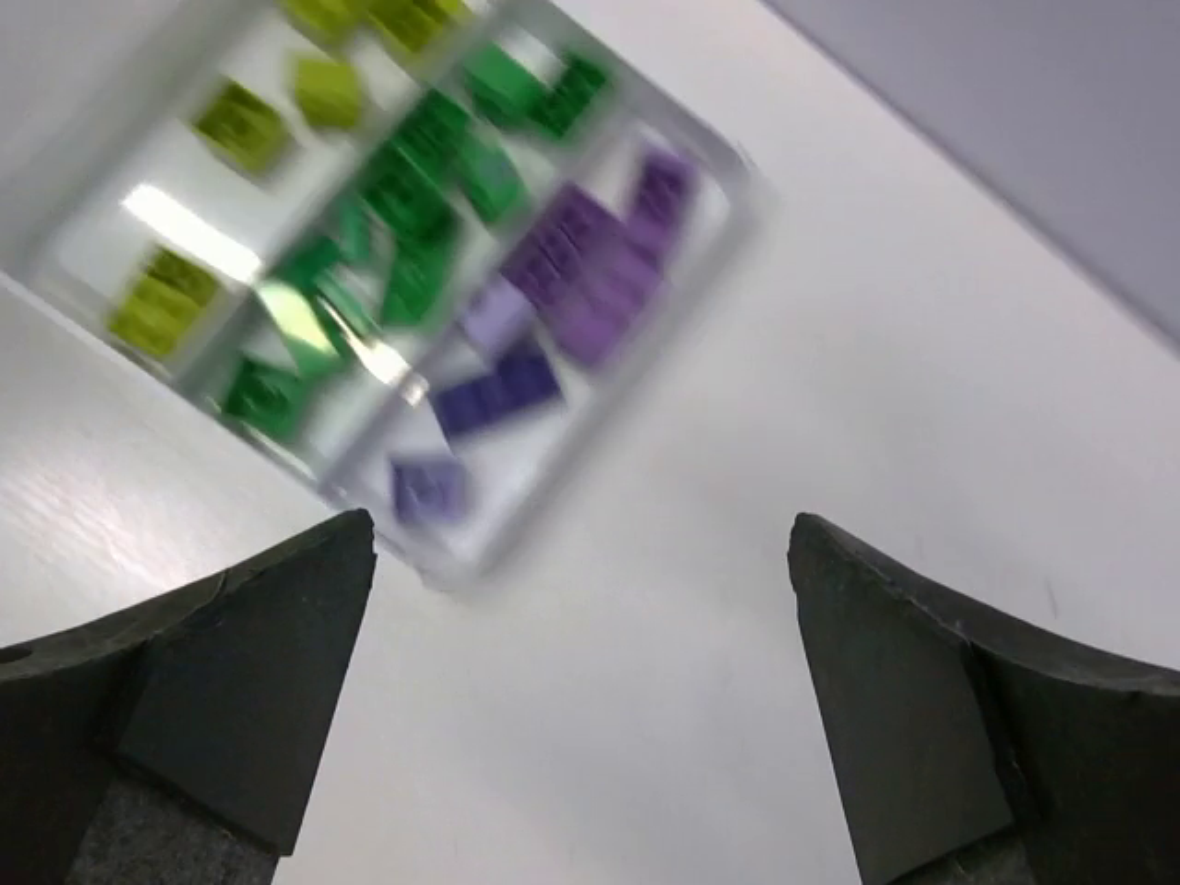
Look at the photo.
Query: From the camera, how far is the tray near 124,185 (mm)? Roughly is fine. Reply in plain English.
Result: It's about 355 millimetres away.
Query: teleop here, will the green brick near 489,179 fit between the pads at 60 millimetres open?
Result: yes
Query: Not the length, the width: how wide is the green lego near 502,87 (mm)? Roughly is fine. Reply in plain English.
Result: The green lego near 502,87: about 36 millimetres.
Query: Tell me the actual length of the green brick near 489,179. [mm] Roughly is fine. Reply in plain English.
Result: 42 millimetres, roughly.
